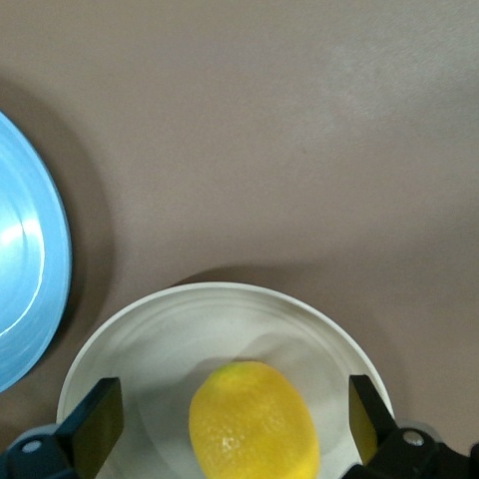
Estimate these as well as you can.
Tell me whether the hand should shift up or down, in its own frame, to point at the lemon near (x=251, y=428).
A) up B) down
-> B
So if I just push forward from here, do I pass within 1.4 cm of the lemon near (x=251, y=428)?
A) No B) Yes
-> A
